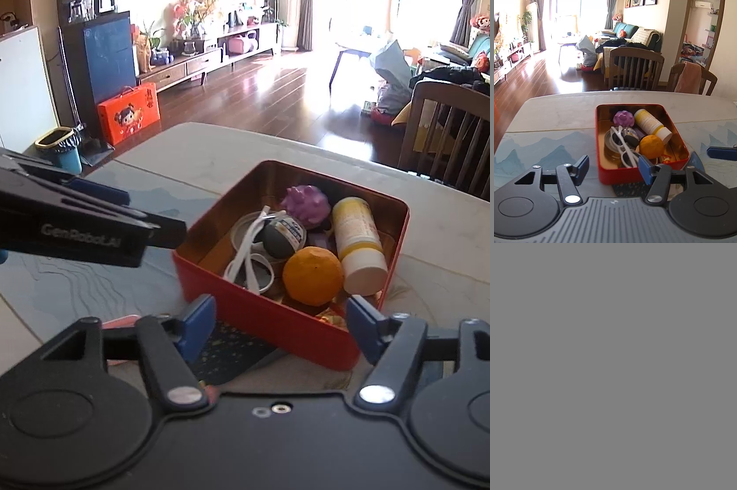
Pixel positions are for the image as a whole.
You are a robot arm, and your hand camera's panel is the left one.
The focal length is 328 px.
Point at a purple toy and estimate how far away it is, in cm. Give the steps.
Position in the image: (306, 200)
Edges: (287, 188), (326, 221)
Span in pixels = sqrt((326 - 287)^2 + (221 - 188)^2) = 51 px
True span ≈ 5.5 cm
Distance from the camera = focal length * true span / span in pixels = 328 * 5.5 / 51 = 35.4 cm
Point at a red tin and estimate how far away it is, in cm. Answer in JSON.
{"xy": [245, 306], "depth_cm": 24.9}
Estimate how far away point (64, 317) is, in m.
0.270
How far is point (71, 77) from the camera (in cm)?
170.5
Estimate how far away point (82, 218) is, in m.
0.101
